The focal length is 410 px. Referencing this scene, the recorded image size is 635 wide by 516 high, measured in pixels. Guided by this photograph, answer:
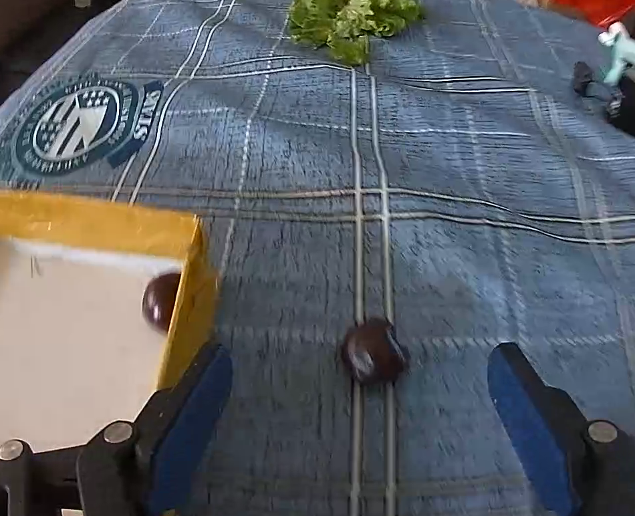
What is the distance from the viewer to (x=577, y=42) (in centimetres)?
39.1

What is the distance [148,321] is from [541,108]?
1.042 ft

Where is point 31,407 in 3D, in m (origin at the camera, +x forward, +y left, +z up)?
(0.153, 0.140, -0.073)

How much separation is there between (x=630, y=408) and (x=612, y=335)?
43 mm

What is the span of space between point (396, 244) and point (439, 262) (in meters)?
0.024

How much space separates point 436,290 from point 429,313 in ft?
0.045

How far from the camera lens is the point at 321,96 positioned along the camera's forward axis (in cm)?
28.5

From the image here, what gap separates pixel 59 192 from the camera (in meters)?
0.236

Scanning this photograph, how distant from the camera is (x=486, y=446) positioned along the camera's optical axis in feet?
0.501

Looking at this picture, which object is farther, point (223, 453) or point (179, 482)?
point (223, 453)

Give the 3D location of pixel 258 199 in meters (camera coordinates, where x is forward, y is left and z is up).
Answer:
(0.232, 0.034, 0.033)

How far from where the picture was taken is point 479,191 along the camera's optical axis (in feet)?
0.771

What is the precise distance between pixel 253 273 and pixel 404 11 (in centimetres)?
31.7

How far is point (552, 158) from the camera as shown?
0.801 feet

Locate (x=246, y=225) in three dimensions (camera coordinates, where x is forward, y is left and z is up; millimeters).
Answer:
(220, 38, 17)

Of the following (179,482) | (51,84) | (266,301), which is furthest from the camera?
(51,84)

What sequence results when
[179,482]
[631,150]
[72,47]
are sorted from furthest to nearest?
[72,47]
[631,150]
[179,482]

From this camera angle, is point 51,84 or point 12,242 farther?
point 51,84

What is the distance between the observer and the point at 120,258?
19.8 cm

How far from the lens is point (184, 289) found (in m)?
0.151

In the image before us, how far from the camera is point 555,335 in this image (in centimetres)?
18.1

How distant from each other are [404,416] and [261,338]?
2.83 inches

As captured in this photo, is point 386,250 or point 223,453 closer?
point 223,453
